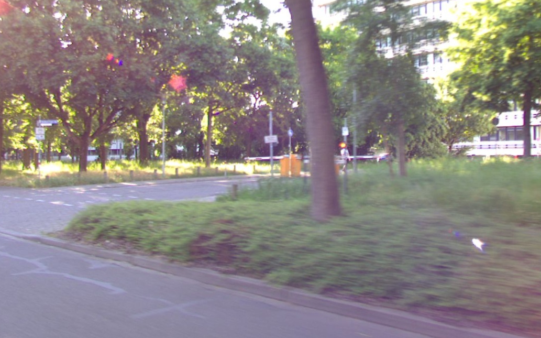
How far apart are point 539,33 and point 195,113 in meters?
52.0

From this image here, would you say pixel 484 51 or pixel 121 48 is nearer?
pixel 484 51

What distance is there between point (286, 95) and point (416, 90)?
23354 millimetres

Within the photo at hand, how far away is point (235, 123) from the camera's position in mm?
47355

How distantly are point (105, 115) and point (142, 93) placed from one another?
212 inches

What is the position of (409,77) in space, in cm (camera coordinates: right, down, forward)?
(401, -254, 1479)

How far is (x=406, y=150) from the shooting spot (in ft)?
47.9

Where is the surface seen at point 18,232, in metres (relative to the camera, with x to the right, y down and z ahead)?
(-5.32, 1.29, 11.24)

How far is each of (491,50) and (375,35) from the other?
960 centimetres

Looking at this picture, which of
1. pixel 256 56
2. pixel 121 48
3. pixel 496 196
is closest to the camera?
pixel 496 196

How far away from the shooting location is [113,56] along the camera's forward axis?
23815 mm

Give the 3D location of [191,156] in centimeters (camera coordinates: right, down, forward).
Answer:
(-1047, -165, 7012)

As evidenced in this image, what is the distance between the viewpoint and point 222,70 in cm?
2700

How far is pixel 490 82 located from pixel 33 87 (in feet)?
64.7

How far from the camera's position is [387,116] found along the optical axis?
47.2 feet

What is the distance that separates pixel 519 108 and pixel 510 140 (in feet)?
176

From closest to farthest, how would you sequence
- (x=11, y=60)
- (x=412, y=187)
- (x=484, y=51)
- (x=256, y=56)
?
(x=412, y=187), (x=484, y=51), (x=11, y=60), (x=256, y=56)

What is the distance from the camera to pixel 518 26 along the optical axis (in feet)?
63.5

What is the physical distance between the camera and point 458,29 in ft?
44.6

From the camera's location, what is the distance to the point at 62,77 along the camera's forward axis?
23.1 metres

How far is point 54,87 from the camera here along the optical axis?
76.1 feet

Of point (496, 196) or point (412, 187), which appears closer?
point (496, 196)

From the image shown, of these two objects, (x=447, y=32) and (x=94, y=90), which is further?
(x=94, y=90)
